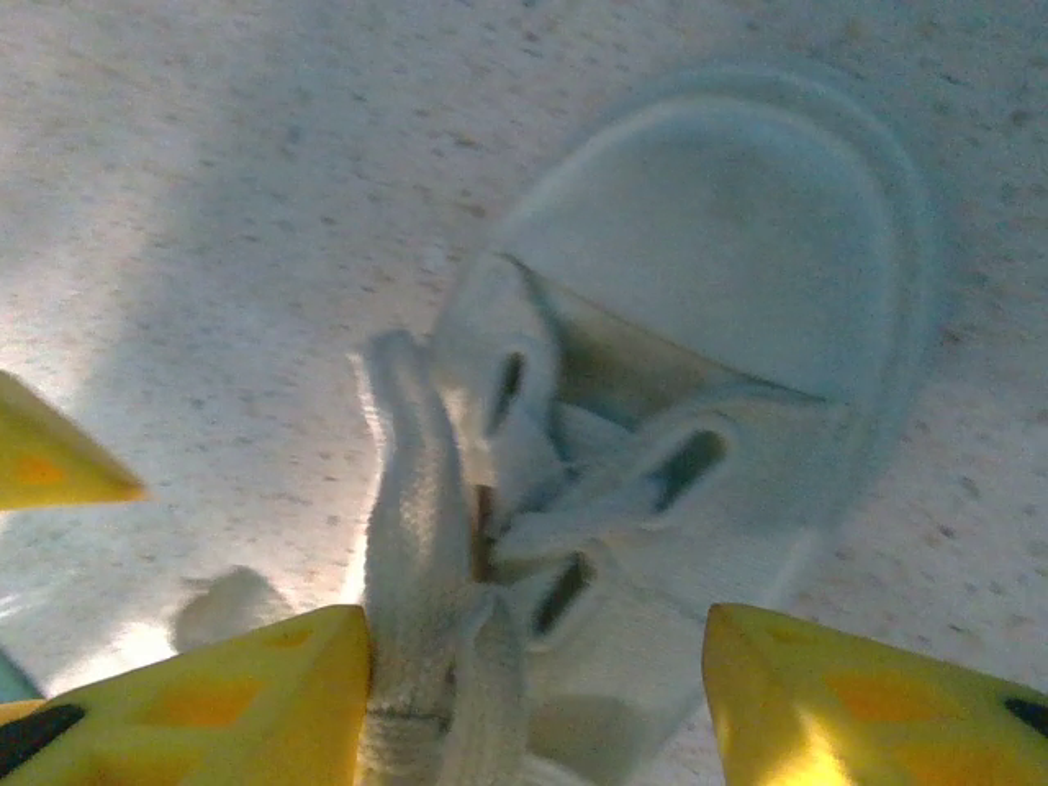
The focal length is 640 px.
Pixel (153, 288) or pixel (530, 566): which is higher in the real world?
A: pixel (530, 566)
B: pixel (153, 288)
A

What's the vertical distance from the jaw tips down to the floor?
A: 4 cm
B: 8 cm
B

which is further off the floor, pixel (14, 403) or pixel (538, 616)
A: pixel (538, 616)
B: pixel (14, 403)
B

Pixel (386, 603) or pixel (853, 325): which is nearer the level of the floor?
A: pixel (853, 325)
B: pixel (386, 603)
A

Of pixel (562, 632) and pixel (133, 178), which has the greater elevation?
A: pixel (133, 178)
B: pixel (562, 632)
B

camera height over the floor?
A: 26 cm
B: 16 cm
B

